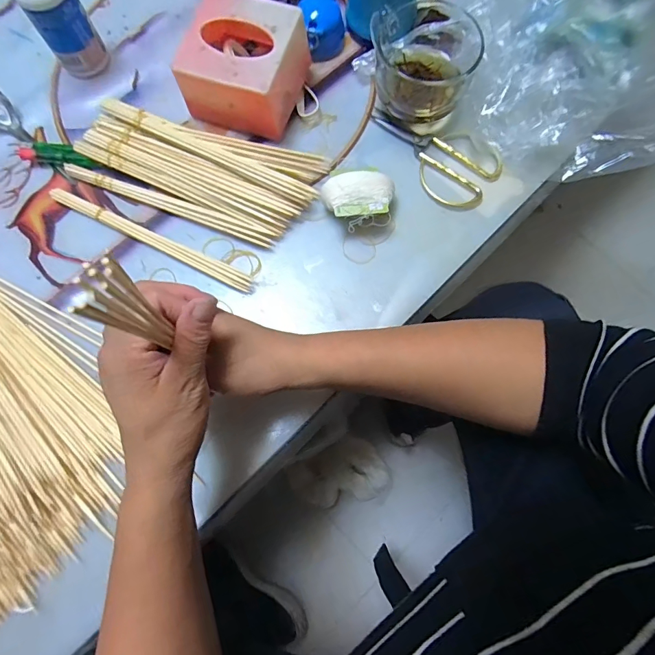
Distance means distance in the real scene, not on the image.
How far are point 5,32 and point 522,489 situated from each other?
80.7cm

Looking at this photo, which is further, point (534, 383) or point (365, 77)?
point (365, 77)

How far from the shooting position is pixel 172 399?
260 mm

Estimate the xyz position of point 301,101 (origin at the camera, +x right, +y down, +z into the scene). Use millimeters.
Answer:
(-31, -272, 504)

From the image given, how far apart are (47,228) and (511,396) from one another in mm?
498

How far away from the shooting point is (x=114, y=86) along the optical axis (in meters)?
0.52

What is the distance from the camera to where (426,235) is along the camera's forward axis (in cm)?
45.5

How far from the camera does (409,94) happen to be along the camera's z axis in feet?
1.54

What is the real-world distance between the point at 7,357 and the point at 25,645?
25.7 centimetres

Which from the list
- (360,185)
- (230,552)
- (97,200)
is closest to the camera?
(360,185)

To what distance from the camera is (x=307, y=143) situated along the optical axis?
49.7 cm

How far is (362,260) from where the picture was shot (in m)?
0.45

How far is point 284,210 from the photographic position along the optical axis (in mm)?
451

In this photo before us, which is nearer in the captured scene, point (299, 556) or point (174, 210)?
point (174, 210)

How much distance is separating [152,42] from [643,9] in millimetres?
565

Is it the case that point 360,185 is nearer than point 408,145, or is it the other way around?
point 360,185

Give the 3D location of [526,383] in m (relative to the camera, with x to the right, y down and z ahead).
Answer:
(0.137, 0.039, 0.289)

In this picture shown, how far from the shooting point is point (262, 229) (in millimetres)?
456

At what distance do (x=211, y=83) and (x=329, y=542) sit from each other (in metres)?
0.75

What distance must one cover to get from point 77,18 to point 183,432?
0.49 m

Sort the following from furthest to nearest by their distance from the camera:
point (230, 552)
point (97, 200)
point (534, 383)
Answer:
point (230, 552), point (97, 200), point (534, 383)

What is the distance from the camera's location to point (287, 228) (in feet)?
1.51

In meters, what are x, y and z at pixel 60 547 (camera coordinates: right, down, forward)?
(-0.241, 0.199, 0.380)
